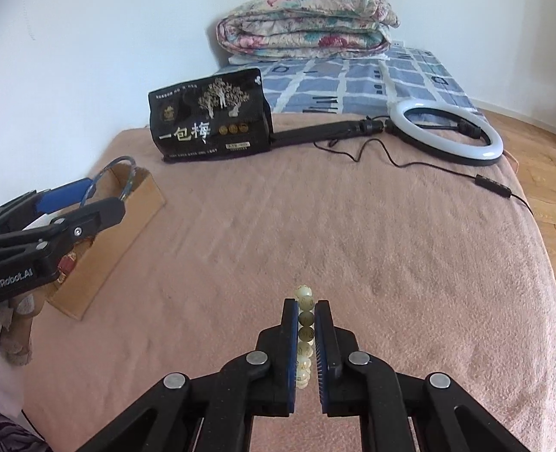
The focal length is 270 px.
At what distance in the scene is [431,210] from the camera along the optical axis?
1.040ft

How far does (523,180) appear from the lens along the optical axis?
74.4 cm

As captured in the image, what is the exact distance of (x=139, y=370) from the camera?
23.9 centimetres

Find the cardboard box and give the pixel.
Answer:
[127,218]

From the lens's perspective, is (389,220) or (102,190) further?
(102,190)

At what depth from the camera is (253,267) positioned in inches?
12.10

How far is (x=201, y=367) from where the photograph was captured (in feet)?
0.78

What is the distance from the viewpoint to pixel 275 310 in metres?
0.27

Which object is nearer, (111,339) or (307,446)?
(307,446)

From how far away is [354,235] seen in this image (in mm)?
311

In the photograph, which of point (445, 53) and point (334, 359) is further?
point (445, 53)

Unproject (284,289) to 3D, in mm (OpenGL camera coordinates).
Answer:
(7, -69, -281)

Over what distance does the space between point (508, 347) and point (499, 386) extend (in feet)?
0.15

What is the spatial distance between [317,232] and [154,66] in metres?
0.84

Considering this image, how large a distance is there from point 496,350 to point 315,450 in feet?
0.68

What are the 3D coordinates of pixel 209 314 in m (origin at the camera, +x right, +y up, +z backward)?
(-0.077, -0.097, -0.275)

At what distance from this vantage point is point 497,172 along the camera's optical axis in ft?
1.14

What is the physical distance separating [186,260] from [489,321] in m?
0.37

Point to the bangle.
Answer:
(127, 175)
